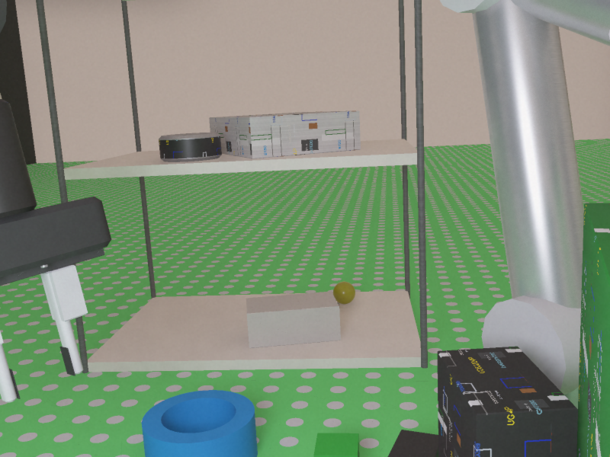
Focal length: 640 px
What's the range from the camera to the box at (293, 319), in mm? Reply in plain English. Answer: 922 millimetres or so.
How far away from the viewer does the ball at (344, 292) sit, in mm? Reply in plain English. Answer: Looks like 1084 millimetres.
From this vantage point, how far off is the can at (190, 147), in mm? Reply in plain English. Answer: The depth is 858 millimetres.
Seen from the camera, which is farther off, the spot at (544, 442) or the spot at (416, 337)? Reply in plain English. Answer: Farther: the spot at (416, 337)
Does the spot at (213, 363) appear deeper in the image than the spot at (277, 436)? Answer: Yes
